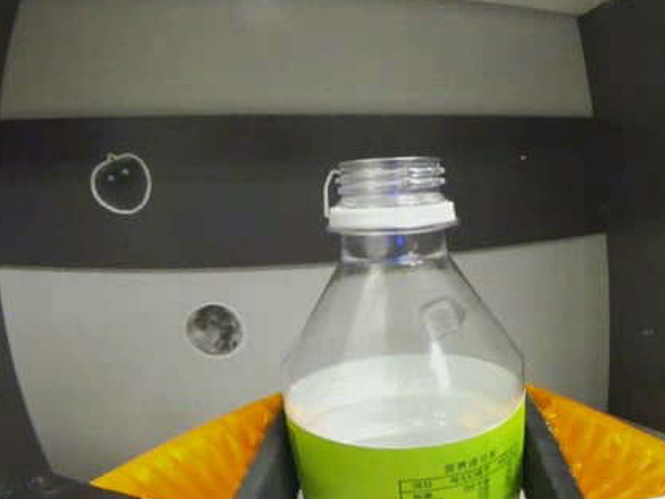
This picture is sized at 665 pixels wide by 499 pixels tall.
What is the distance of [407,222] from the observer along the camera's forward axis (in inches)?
4.41

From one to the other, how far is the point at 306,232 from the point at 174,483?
0.265 m

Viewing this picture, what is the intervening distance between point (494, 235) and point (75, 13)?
0.385 meters

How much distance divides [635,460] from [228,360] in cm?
30.0

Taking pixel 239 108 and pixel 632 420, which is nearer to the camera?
pixel 239 108

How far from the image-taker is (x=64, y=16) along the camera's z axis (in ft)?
1.040

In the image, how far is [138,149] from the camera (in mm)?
333

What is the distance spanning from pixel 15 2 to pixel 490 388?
1.406 feet

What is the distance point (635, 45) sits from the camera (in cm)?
32.4

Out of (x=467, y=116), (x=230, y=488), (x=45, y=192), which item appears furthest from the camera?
(x=467, y=116)

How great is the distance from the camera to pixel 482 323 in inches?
4.57

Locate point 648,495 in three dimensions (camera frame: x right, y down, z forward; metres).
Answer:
(0.060, 0.062, 0.078)

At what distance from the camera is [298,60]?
34.8 centimetres

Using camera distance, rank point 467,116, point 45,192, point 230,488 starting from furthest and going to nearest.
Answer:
1. point 467,116
2. point 45,192
3. point 230,488

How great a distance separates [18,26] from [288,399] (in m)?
0.382

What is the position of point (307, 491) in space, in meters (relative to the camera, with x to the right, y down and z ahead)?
(-0.009, 0.075, 0.123)

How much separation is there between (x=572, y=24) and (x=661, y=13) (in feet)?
0.360

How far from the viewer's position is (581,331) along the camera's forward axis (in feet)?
1.325

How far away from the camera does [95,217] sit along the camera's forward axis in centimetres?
33.2

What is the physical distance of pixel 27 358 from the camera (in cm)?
33.0

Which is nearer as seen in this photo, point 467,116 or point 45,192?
point 45,192

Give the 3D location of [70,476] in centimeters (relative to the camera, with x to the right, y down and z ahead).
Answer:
(-22.0, 22.2, 34.1)

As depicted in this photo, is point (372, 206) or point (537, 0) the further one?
point (537, 0)
